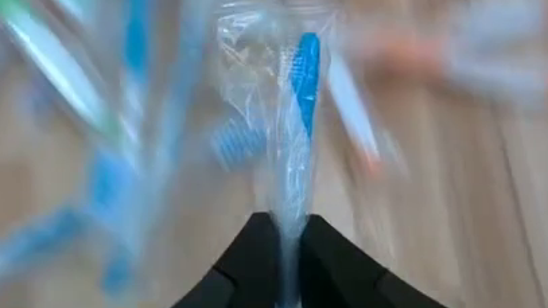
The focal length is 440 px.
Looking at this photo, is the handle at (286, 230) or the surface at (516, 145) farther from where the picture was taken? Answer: surface at (516, 145)
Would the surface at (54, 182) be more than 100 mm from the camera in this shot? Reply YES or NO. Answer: YES
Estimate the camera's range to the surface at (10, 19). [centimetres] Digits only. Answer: 18
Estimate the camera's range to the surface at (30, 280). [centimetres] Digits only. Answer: 17
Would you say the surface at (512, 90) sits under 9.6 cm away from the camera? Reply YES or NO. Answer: NO
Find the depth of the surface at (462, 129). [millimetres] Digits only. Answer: 215
